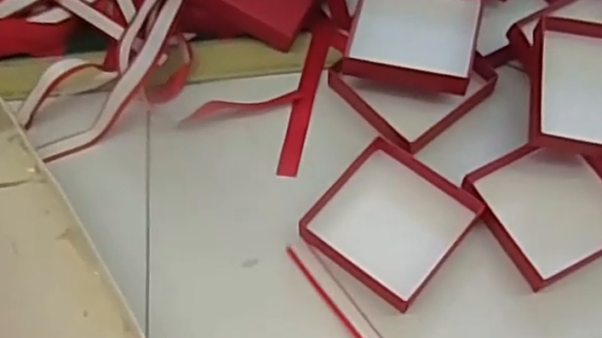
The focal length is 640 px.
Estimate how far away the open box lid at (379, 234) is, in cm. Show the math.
Edge pixels: (333, 183), (443, 264)
Real span ~ 9.2 cm
Span in pixels = sqrt((443 - 333)**2 + (264 - 183)**2) = 137 px
Depth = focal length * real span / span in pixels = 640 * 9.2 / 137 = 43.0 cm
